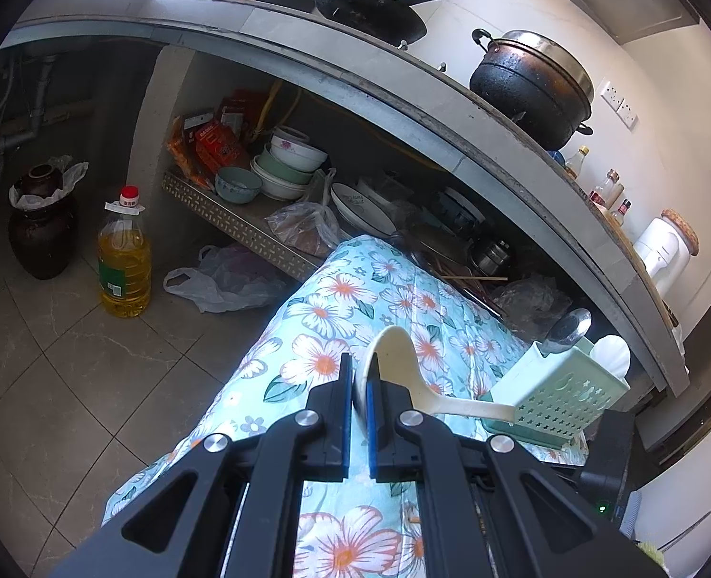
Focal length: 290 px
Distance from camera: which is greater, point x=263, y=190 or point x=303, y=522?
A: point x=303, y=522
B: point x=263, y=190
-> B
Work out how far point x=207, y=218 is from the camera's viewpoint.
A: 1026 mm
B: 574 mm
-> B
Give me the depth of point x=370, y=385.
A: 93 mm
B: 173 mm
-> A
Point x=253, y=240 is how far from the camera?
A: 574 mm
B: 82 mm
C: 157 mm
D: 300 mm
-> A
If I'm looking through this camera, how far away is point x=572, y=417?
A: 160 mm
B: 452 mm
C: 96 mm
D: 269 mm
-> D
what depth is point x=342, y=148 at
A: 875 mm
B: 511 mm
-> A
